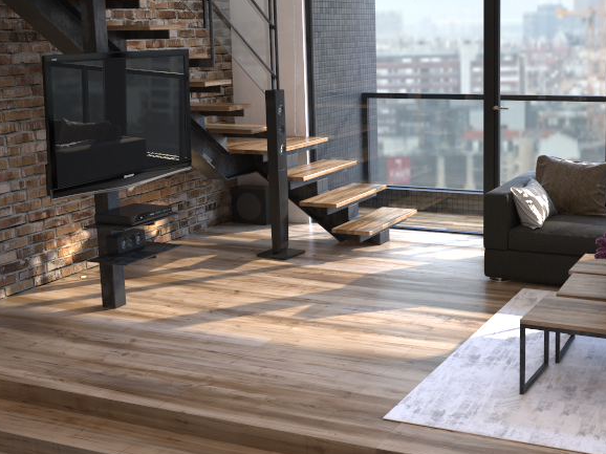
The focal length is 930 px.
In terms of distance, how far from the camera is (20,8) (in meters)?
5.37

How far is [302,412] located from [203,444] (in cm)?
43

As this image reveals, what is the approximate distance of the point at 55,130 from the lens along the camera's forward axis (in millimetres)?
4961

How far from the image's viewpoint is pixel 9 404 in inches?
181

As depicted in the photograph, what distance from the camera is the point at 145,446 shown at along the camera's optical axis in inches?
159

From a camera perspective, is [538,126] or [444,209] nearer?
[538,126]

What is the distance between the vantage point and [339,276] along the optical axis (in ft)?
20.4

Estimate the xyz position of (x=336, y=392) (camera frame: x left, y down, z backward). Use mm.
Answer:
(-152, 750, -4248)

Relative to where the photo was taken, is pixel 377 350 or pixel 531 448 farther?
pixel 377 350

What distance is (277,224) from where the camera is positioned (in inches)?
266

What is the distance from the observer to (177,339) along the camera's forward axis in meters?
5.10

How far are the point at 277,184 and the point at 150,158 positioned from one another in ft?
4.17

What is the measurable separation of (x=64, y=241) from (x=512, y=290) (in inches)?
118

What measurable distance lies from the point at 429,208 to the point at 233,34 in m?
2.20

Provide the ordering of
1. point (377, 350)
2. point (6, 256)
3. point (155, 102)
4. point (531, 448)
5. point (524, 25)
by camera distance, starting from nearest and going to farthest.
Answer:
point (531, 448), point (377, 350), point (155, 102), point (6, 256), point (524, 25)

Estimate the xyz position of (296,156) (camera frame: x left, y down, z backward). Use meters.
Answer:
(0.05, -0.56, -7.42)

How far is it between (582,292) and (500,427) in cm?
95

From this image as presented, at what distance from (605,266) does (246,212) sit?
12.4ft

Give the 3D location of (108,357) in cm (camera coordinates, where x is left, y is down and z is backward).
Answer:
(98, 66, -487)

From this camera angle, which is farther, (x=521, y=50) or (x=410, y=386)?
(x=521, y=50)

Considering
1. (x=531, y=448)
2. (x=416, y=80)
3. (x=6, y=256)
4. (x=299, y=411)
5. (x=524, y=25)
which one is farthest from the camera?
(x=416, y=80)

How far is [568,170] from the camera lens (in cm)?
609

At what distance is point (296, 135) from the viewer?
7.82 metres
